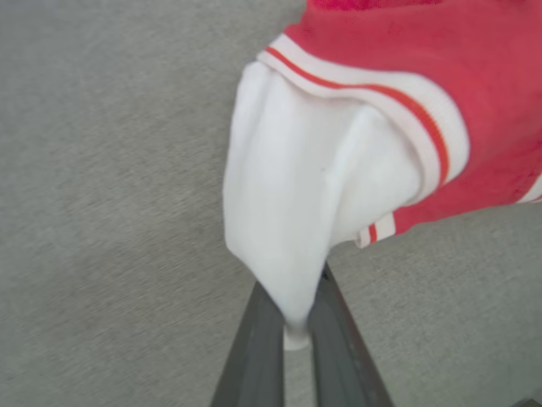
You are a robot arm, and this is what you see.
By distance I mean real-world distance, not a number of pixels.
**how far is it pixel 53,366 to pixel 297,31**
I get 8.4 inches.

**Range to pixel 484,237?**
5.5 inches from the camera.

**Say the depth of pixel 297,31.**
4.9 inches.

